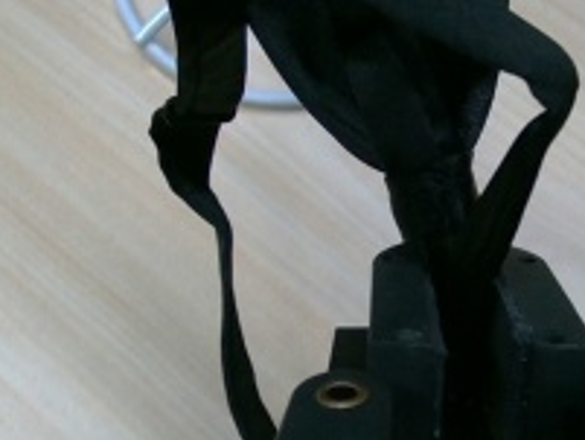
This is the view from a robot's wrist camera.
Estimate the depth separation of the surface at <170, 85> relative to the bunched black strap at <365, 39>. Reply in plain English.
I'd say 16.3 cm.
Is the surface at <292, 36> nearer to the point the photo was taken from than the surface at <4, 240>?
yes
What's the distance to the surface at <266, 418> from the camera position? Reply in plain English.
Depth: 20.6 cm.
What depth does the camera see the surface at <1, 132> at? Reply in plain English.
It's 25.1 cm away.
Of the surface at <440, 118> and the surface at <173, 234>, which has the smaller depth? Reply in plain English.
Going with the surface at <440, 118>.
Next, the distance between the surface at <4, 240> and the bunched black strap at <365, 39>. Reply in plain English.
About 18.3 cm, straight-line.
